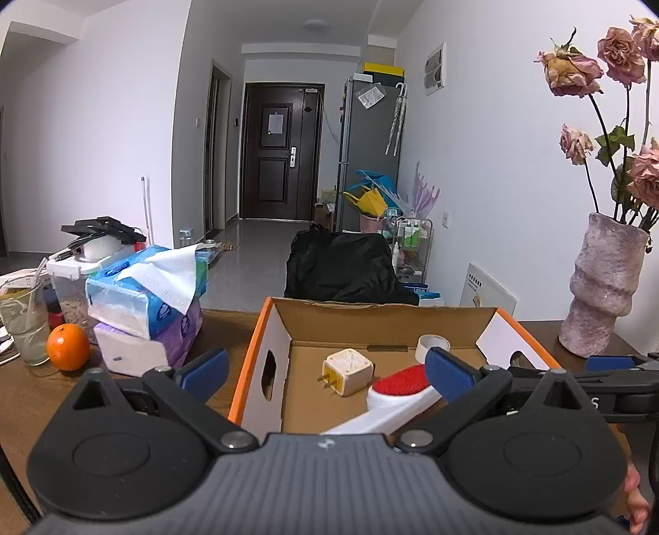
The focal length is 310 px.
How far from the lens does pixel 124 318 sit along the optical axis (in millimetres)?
275

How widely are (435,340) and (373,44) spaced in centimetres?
372.6

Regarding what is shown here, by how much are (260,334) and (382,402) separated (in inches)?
5.55

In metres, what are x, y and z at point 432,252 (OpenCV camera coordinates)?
(0.675, -0.142, 1.920)

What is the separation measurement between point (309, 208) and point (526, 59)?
399.2 centimetres

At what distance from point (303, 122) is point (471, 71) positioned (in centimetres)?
333.6

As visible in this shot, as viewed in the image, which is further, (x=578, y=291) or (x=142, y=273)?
(x=578, y=291)

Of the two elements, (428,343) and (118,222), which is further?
(428,343)

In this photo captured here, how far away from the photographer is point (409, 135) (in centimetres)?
245.3

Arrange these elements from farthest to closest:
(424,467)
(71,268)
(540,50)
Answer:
(540,50) > (71,268) > (424,467)

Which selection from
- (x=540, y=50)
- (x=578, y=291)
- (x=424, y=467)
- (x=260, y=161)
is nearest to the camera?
(x=424, y=467)

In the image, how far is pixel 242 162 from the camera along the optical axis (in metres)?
4.33

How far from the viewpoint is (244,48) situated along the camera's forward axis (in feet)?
11.30

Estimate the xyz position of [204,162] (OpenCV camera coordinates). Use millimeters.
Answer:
(-1359, -1224, 3032)

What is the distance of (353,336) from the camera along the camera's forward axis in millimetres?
411

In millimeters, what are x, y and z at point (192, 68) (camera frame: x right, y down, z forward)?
(-1254, -1902, 2180)

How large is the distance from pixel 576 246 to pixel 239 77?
450.3 centimetres

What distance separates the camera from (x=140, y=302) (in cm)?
26.9

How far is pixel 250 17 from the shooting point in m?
2.59

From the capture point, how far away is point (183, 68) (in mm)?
1992

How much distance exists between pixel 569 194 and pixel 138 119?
2934mm

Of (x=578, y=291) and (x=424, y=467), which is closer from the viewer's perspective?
(x=424, y=467)

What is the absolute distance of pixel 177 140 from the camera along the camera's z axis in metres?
2.27
